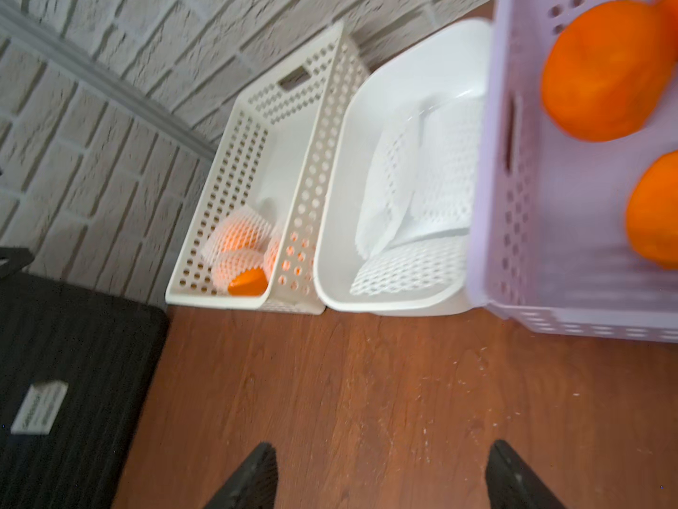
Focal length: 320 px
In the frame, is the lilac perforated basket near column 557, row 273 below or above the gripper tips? above
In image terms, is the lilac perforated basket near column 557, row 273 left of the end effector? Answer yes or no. no
